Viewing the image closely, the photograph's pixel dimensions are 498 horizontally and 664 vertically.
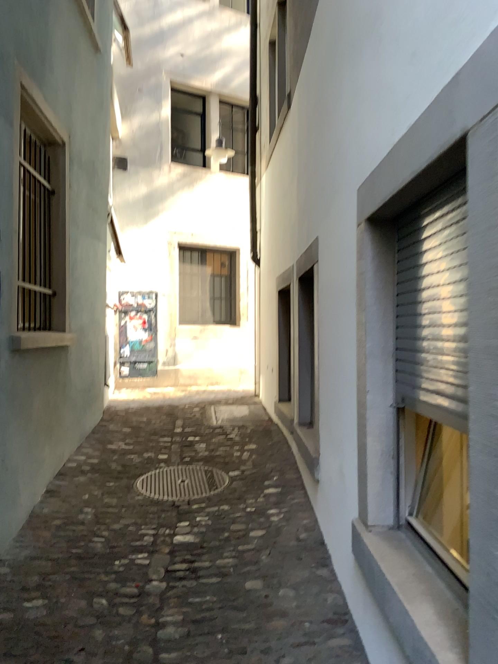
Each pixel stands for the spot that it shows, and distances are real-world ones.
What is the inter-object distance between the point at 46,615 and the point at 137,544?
2.27 feet

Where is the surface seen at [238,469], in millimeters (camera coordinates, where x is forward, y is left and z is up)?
(4320, 89, -1092)

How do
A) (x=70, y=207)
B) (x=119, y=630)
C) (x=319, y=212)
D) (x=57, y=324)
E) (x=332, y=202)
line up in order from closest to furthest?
1. (x=119, y=630)
2. (x=332, y=202)
3. (x=319, y=212)
4. (x=57, y=324)
5. (x=70, y=207)

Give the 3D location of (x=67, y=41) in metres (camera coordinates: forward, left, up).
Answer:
(4.51, 1.49, 2.36)

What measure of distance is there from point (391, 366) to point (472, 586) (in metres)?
1.04

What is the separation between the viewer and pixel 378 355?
2080 mm

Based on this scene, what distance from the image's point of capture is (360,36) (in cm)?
212

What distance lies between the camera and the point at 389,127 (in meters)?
1.69

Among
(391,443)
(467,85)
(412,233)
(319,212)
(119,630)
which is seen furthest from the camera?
(319,212)

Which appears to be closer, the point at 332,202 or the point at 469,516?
the point at 469,516

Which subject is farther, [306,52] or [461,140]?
[306,52]

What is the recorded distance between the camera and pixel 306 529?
316 centimetres

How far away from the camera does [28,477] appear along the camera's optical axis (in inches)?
131

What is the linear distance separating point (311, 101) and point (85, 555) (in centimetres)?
310

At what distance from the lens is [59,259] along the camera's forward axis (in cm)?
433

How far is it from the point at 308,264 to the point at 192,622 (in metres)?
2.41

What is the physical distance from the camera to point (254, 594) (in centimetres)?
251

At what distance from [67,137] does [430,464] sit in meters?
3.86

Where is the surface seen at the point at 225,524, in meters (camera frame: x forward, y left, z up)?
(3.27, 0.14, -1.15)

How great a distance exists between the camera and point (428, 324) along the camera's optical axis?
1659 millimetres

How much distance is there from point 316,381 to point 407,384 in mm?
1669

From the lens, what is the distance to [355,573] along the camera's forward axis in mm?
2193

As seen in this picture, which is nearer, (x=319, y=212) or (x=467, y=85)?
(x=467, y=85)
